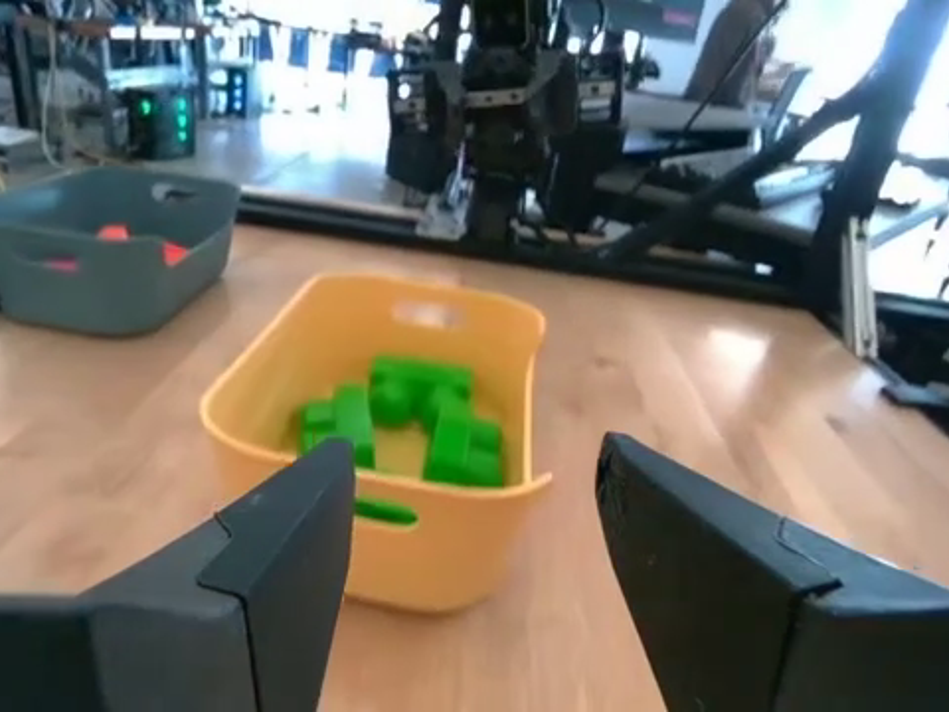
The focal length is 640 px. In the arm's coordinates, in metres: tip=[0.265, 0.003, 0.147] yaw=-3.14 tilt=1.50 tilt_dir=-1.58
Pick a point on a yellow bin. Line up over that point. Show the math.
Yellow bin: pixel (431, 562)
Where the gripper would land: below the image
Gap right in the image ≈ 0.011 m
Gap up in the image ≈ 0.106 m
Image right, in the arm's axes = (cos(yaw), sin(yaw)) = (cos(-3.14), sin(-3.14)) = (-1.000, -0.002)
Image up, in the arm's axes = (-sin(yaw), cos(yaw)) = (0.002, -1.000)
Move = gap right × image right + gap up × image up = 0.011 × (-1.000, -0.002) + 0.106 × (0.002, -1.000) = (-0.011, -0.106) m
New position = tip + move = (0.265, 0.003) + (-0.011, -0.106) = (0.254, -0.103) m
Distance to move = √((-0.011)² + (-0.106)²) = 0.107 m
Already lined up (within 0.02 m)? 0.107 ≥ 0.02, so no
